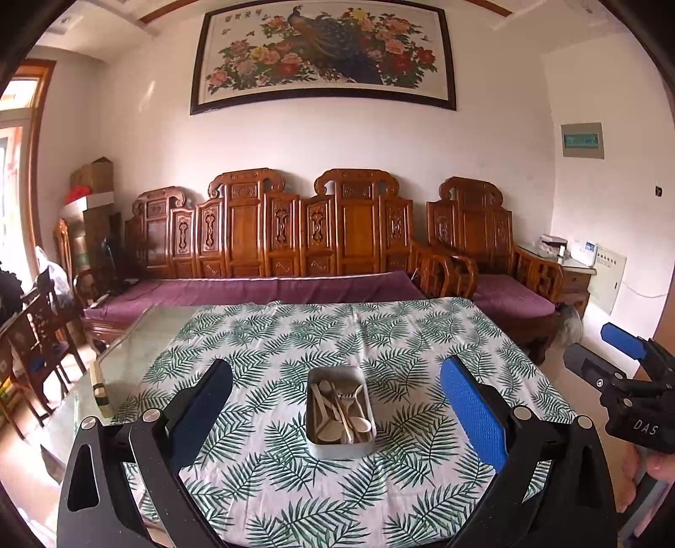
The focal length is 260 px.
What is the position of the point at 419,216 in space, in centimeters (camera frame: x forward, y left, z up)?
(160.1, -54.3, 46.3)

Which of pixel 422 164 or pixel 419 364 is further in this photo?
pixel 422 164

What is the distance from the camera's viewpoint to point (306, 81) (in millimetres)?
1253

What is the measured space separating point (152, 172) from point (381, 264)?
1.773 meters

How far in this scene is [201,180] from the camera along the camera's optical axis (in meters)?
1.471

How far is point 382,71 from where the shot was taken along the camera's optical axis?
1.230 metres

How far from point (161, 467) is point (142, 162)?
2.171 metres

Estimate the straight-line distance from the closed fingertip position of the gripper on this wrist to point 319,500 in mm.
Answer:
355

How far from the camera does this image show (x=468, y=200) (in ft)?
4.991

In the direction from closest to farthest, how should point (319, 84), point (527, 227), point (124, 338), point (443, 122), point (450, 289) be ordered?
1. point (124, 338)
2. point (450, 289)
3. point (319, 84)
4. point (443, 122)
5. point (527, 227)

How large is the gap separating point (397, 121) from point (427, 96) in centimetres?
30.0

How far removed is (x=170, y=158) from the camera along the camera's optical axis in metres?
1.389

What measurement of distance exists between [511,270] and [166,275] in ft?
8.044

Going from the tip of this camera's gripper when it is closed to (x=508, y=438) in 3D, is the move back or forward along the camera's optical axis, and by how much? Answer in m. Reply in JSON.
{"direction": "back", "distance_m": 0.072}

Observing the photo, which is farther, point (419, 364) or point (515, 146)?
point (515, 146)

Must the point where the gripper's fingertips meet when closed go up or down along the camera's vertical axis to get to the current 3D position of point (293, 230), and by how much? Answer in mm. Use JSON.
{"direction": "up", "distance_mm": 379}

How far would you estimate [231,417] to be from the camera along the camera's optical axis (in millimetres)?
464

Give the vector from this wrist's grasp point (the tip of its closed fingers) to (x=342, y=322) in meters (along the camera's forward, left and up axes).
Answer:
(0.710, -0.018, -0.081)

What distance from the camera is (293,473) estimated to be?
358 millimetres

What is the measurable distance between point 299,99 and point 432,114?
872 mm

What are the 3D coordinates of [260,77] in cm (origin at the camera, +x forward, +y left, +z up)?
(121.8, 49.5, 135.9)

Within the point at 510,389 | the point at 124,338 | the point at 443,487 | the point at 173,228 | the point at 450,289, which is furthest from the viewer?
the point at 173,228

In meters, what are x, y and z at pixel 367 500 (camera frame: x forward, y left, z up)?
(0.307, -0.048, -0.341)

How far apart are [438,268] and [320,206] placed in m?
0.790

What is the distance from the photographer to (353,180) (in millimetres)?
1484

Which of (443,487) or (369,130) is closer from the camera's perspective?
(443,487)

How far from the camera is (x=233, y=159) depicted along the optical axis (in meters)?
1.440
